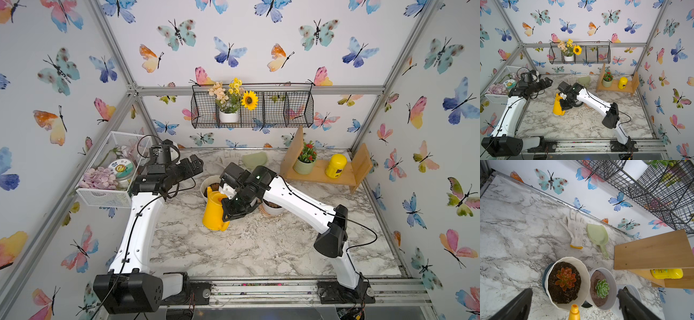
The gripper needs to line up with the orange succulent at <565, 278>; what side-to-side move does that take?

left: 2.7 centimeters

In gripper-forward terms, how far away is the orange succulent at <565, 278> from the tips?

13.6 centimeters

